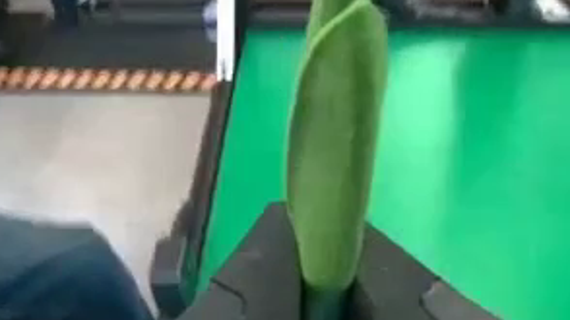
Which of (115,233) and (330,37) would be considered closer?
(330,37)

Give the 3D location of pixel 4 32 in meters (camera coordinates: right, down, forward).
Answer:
(-1.137, -0.519, 2.447)

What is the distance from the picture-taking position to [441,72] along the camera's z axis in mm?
782

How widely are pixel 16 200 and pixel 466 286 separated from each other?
1.543 m

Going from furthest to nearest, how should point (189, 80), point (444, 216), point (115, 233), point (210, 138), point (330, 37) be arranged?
1. point (189, 80)
2. point (115, 233)
3. point (210, 138)
4. point (444, 216)
5. point (330, 37)

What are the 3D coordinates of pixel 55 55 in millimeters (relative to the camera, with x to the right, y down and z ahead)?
(-874, -398, 2310)

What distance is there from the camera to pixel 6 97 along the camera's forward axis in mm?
2136

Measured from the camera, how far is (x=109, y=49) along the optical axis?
232.7 centimetres

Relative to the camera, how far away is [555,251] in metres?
0.587

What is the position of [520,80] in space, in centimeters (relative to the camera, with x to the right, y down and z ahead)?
(28.3, -9.7, 76.9)

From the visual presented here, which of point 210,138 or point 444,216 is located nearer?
point 444,216

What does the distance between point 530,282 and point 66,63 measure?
205.1 centimetres

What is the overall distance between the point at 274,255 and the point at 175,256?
0.458 metres

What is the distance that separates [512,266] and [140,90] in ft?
5.753

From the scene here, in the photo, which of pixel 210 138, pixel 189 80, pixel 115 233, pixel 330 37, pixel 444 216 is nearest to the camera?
pixel 330 37

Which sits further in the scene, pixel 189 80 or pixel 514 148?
pixel 189 80

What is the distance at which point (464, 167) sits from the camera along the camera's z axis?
0.666 metres

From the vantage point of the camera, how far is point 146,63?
2256mm

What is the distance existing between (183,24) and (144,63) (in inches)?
56.50

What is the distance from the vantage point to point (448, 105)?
0.739m

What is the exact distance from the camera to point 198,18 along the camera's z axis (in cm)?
87.3

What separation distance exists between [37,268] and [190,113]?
49.04 inches

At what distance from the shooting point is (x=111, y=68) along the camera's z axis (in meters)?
2.235
